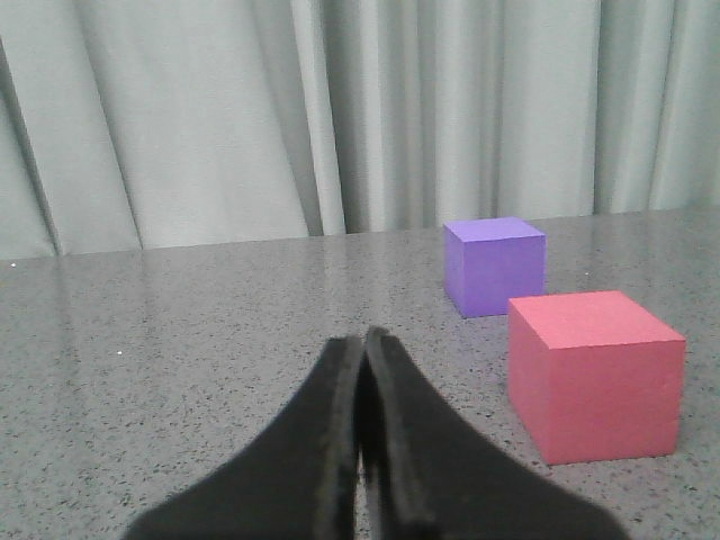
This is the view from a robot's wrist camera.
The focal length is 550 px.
Is pixel <42, 26> located more distant from the camera compared to pixel <249, 363>? Write 1 for yes and 0 for no.
1

What's the camera's distance to pixel <200, 215>, in cm? Roughly is fine.
66

is pixel <240, 187> closer than 44 centimetres to the camera
Write 1 for yes and 0 for no.
0

Between pixel <42, 26> and pixel <578, 17>, how far is it, in cm? Roughly is fine.
57

